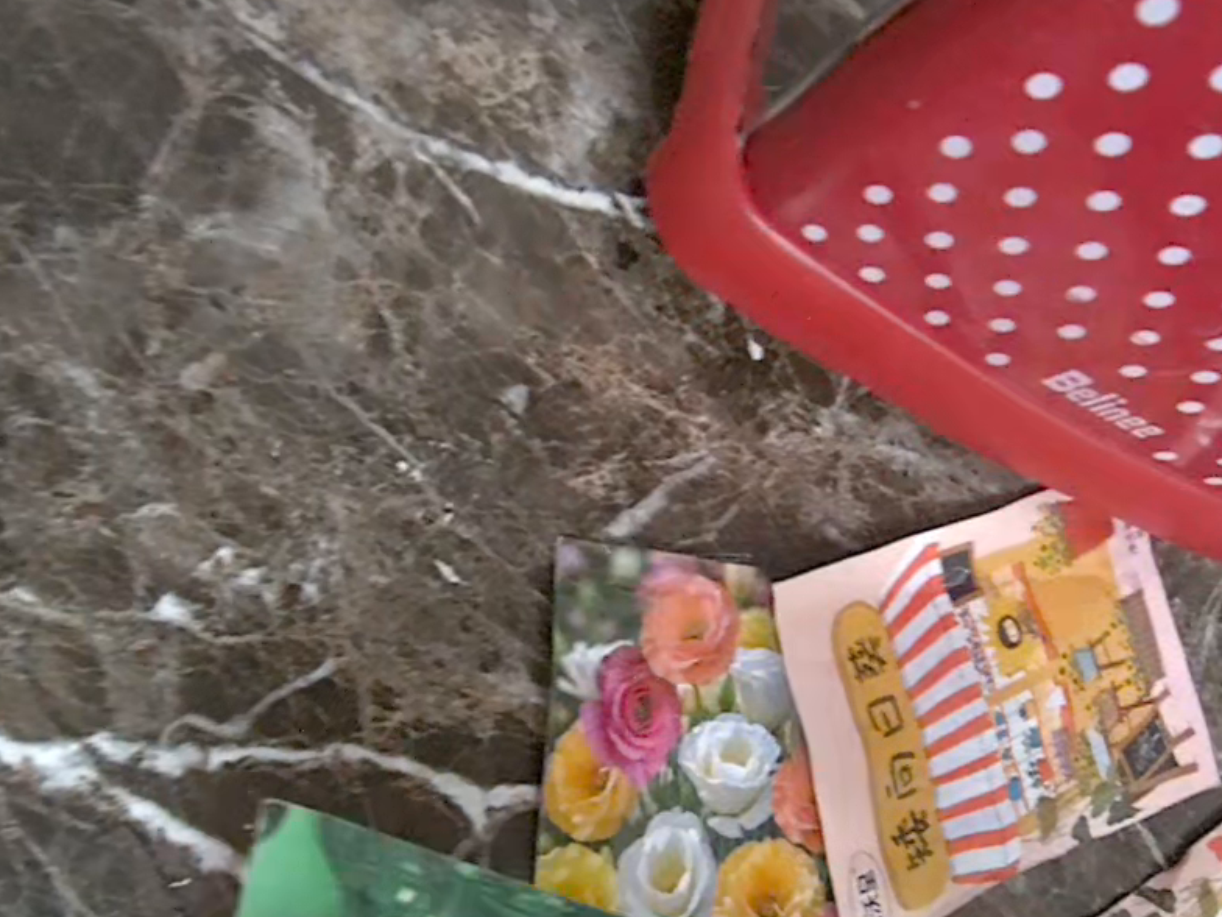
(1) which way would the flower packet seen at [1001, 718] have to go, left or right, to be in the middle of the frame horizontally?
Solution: Left.
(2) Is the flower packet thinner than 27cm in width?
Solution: Yep.
